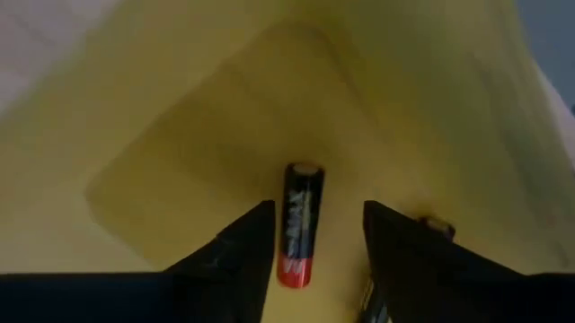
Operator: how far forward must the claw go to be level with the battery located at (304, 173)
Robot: 0.007 m
